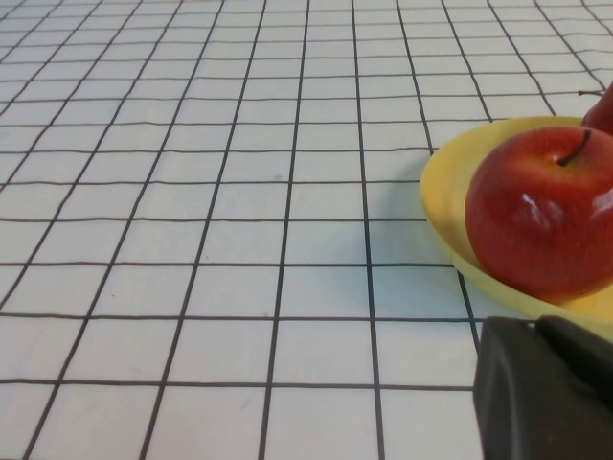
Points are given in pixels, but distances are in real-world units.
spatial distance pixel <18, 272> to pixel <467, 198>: 25 cm
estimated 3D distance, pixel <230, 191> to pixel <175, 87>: 17 cm
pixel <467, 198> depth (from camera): 29 cm
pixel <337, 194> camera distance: 37 cm
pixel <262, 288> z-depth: 31 cm
